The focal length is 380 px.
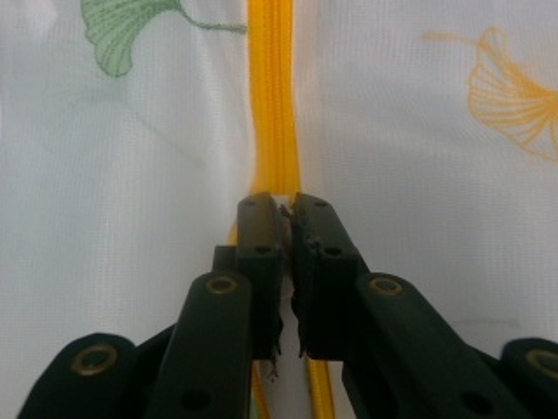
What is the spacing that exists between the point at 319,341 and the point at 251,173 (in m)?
0.047

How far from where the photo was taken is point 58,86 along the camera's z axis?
4.76 inches

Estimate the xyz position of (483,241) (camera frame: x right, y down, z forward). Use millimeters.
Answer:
(65, 10, 128)

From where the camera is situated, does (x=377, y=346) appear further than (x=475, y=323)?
No

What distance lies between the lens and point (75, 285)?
0.374 feet

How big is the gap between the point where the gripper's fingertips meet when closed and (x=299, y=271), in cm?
2.8

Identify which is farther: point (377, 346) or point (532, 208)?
point (532, 208)

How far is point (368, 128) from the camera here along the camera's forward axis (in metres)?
0.131

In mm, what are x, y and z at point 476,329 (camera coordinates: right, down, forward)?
(60, 37, 121)

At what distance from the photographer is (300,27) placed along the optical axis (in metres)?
0.116

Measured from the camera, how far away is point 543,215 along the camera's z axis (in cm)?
12.9

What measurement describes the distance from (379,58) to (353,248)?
8.2 centimetres

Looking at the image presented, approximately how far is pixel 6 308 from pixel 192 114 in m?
0.086

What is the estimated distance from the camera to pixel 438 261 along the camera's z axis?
0.128 meters

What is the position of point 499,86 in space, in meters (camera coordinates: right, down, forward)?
(0.075, -0.042, 0.136)

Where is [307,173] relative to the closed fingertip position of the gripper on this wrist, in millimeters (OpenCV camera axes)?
(10, -17, 2)

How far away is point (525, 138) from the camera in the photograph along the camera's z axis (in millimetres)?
134

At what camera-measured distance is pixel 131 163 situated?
4.75 inches

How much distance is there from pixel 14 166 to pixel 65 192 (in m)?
0.020

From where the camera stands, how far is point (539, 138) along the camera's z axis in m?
0.134

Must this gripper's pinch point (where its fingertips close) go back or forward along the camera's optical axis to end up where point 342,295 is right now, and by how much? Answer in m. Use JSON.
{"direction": "back", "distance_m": 0.037}

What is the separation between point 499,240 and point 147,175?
115 millimetres

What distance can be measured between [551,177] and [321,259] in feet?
0.333

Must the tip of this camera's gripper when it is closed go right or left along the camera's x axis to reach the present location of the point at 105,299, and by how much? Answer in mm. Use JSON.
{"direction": "left", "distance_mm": 52}

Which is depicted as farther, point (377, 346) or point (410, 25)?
point (410, 25)
